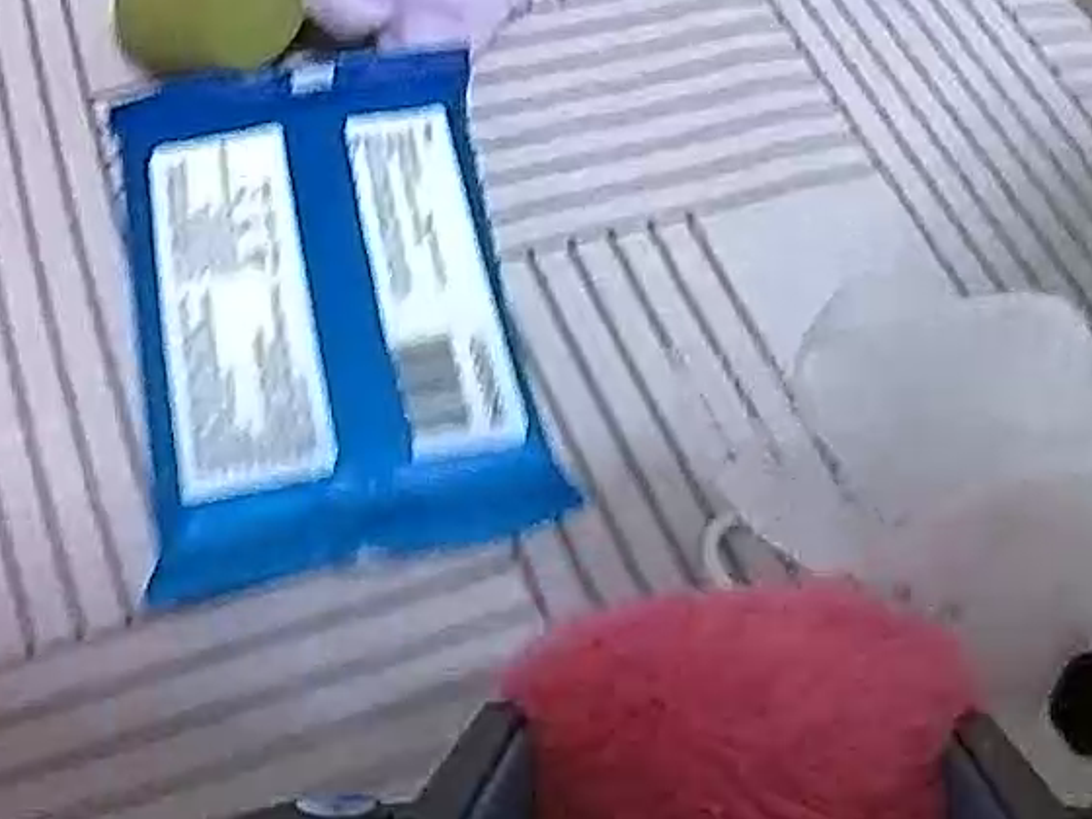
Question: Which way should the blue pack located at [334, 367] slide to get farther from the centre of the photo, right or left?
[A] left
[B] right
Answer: A

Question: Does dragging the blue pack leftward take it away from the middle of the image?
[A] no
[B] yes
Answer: B

